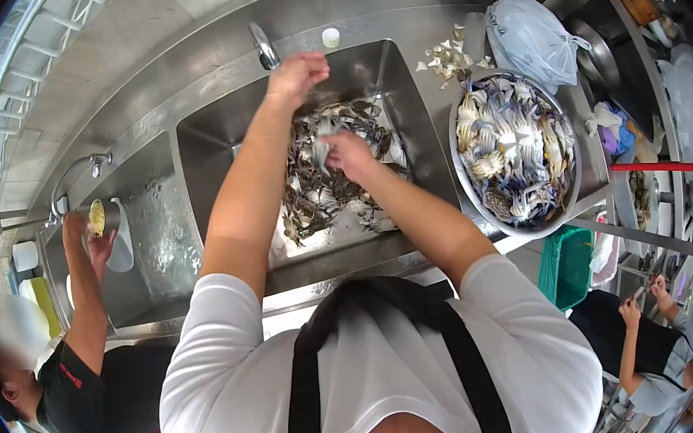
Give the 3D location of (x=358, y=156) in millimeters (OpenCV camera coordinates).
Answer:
(21, -109, 459)

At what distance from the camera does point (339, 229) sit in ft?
2.977

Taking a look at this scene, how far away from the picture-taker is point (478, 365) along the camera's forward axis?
165 millimetres

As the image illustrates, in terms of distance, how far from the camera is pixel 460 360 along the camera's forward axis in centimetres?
17.8

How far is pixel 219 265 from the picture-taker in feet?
0.918

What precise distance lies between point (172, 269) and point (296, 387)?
0.855 meters

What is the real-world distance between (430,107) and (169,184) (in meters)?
0.855

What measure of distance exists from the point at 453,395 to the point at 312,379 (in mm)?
117

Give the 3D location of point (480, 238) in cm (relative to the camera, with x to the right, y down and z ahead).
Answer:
(19.1, 3.1, 33.3)

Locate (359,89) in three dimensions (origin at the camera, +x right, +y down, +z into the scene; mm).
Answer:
(46, -454, 844)

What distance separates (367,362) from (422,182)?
2.325ft

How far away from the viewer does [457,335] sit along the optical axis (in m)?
0.207

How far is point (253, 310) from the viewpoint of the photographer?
24.7cm

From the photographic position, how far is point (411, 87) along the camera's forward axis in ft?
1.821

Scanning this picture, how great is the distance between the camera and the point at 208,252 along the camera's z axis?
29.2 cm

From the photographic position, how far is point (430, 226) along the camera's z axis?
1.197 feet
